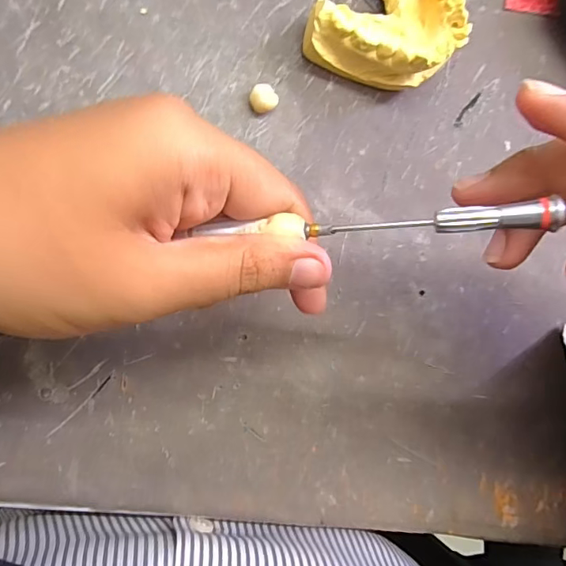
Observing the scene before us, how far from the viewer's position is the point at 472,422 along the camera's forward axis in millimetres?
229

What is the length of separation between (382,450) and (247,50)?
0.188 meters

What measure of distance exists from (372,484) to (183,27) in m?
0.218

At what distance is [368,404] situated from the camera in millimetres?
217

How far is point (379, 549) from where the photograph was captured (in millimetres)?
242

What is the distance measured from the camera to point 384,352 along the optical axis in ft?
0.716

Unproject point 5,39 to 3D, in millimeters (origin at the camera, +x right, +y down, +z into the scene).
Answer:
(-108, -94, 180)

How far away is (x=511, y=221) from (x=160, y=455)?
0.528 feet

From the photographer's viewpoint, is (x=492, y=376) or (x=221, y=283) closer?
(x=221, y=283)

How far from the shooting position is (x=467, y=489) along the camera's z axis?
0.230 metres

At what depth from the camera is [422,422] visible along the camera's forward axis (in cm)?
22.4

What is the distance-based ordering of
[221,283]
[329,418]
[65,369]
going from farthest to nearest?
[329,418], [65,369], [221,283]

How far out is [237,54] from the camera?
7.87 inches

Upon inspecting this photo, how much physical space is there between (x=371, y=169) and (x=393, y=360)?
0.087 m

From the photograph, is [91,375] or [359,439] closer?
[91,375]

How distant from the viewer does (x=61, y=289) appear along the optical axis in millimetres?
105

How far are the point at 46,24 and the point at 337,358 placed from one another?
18.3 cm

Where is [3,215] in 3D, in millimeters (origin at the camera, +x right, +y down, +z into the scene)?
(-61, -15, 99)

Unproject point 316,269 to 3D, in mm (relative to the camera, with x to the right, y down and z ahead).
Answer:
(9, -3, 136)

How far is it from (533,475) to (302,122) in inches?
8.09

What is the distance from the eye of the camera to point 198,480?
0.201 metres

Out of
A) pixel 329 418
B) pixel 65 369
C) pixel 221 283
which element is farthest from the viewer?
pixel 329 418

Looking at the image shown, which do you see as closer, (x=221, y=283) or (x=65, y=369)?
(x=221, y=283)
